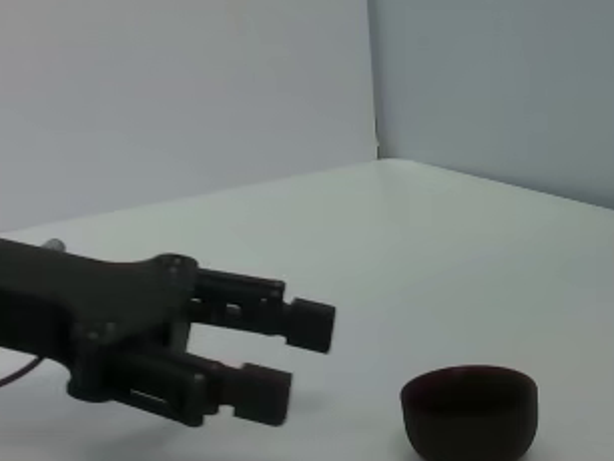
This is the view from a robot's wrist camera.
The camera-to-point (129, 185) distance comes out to 35.7 inches.
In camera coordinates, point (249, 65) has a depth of 36.8 inches.
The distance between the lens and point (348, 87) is 38.8 inches.
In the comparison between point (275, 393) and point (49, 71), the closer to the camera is point (275, 393).
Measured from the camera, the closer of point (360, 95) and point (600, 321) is point (600, 321).
